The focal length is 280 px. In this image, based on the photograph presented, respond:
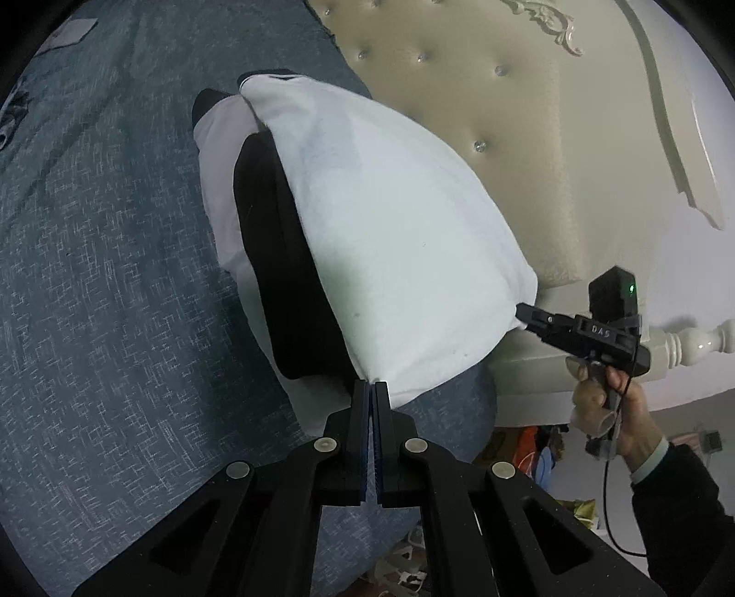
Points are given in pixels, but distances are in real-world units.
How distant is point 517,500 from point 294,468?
0.061m

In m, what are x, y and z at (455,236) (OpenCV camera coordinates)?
(0.066, -0.060, 0.204)

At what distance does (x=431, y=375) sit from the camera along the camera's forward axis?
159 millimetres

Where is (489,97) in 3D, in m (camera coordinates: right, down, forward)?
(0.191, -0.344, 0.318)

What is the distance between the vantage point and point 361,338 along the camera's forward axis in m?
0.144

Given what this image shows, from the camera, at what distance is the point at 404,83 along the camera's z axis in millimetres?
410

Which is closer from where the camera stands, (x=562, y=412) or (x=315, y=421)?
(x=315, y=421)

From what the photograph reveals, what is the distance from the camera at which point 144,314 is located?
0.618 feet

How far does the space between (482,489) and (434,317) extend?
0.114 metres

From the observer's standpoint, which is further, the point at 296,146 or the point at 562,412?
the point at 562,412

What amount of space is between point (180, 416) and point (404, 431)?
0.672 feet

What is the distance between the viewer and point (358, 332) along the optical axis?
0.476 ft

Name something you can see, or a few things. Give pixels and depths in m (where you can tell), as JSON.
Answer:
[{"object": "cream tufted headboard", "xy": [528, 138], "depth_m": 0.304}, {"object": "blue woven bedspread", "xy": [114, 275]}]

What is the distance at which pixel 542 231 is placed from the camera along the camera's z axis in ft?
1.093

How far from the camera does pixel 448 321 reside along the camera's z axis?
17.3cm

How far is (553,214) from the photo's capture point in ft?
1.037

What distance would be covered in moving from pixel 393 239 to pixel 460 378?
331 mm

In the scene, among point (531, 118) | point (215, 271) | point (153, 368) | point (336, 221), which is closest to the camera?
point (336, 221)
